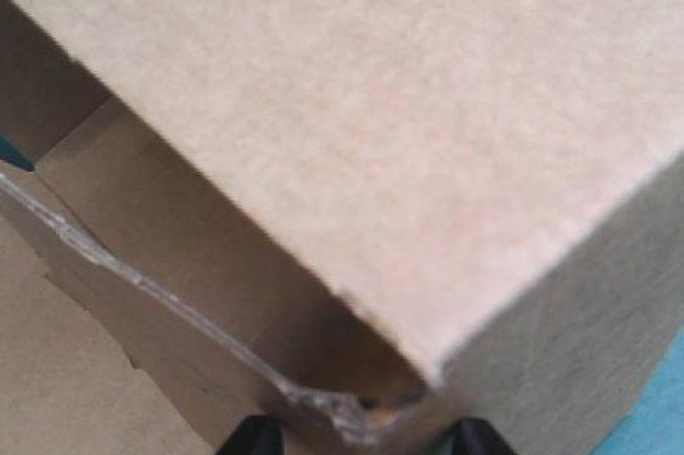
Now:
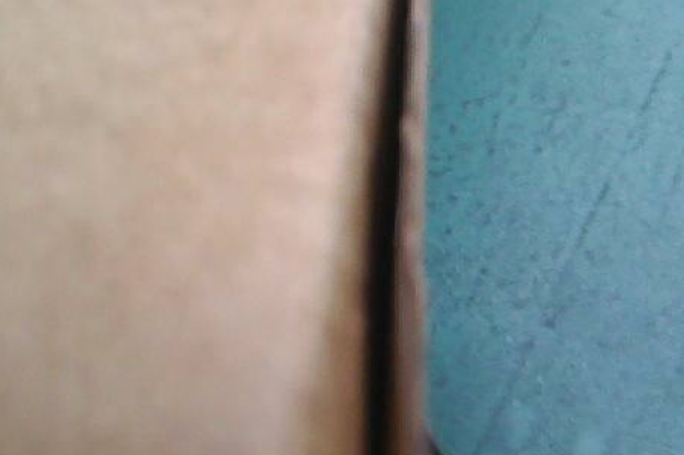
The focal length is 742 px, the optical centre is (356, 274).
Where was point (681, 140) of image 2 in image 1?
out of view
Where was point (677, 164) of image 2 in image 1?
out of view
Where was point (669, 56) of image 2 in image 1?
out of view
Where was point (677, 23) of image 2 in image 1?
out of view
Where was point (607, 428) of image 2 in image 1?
out of view
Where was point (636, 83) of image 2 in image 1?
out of view
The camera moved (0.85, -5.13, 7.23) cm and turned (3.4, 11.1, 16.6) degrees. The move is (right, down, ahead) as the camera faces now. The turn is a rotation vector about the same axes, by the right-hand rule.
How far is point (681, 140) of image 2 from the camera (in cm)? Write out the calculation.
Match in image 1: out of view, so can't triangulate
Estimated depth ≈ 24.6 cm
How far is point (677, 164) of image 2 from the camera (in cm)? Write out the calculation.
Match in image 1: out of view, so can't triangulate
Estimated depth ≈ 24.3 cm
